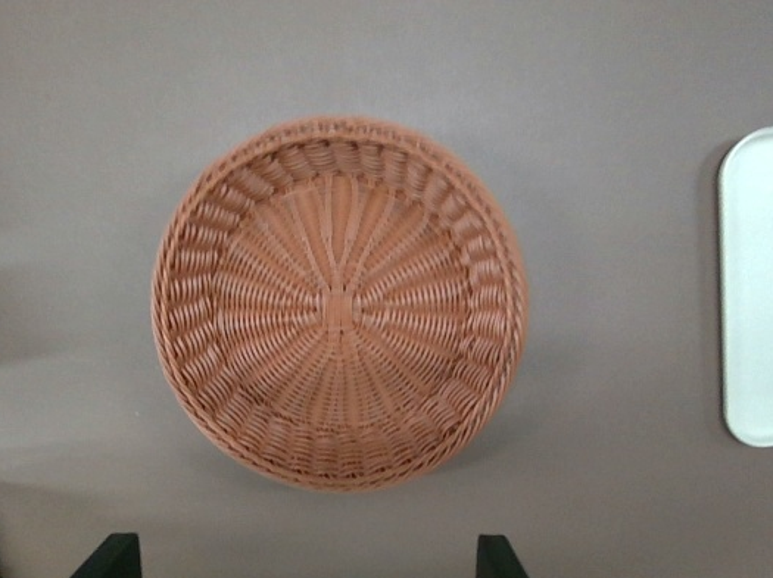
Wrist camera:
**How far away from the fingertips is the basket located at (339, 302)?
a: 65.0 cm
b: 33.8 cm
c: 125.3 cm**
b

